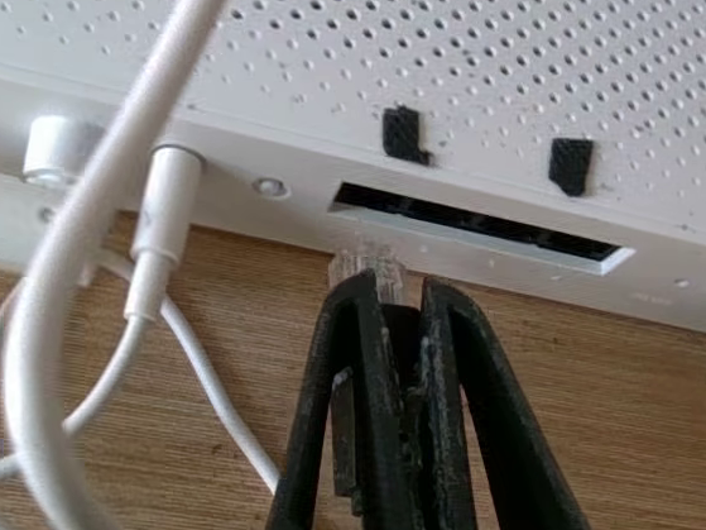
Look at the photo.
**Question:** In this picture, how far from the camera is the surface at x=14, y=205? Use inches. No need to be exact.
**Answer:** Estimated at 5 inches.

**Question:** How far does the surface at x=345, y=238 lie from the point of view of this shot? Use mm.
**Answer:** Around 158 millimeters.

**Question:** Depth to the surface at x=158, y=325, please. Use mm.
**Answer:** The camera is 150 millimeters from the surface at x=158, y=325.

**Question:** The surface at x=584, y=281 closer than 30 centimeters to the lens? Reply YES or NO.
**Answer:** YES.

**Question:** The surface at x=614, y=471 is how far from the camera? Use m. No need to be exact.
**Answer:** Maybe 0.16 meters.

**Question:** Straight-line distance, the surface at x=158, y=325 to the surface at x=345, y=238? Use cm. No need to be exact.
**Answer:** approx 4 centimeters

